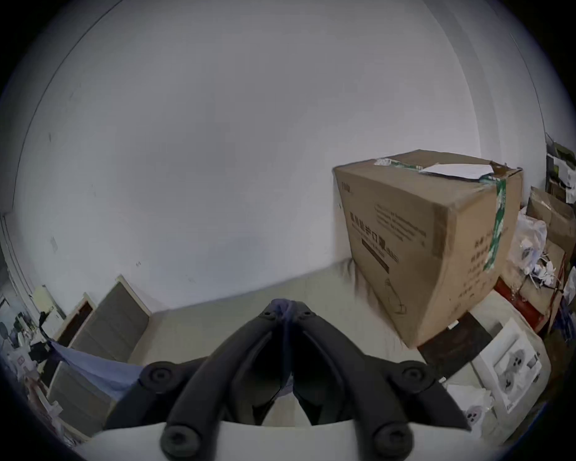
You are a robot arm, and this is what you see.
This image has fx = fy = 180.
Prompt: Where along the depth axis is point (225, 160), counting from the camera?
Response: 69.0 centimeters

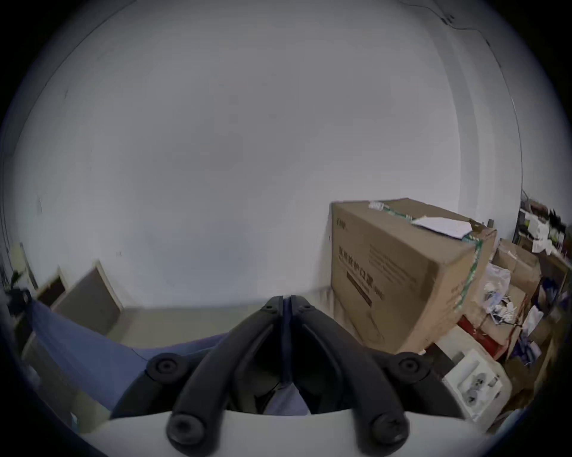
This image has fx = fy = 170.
Prompt: Where along the depth axis is point (200, 144), counting from the camera?
Response: 61.0 centimeters

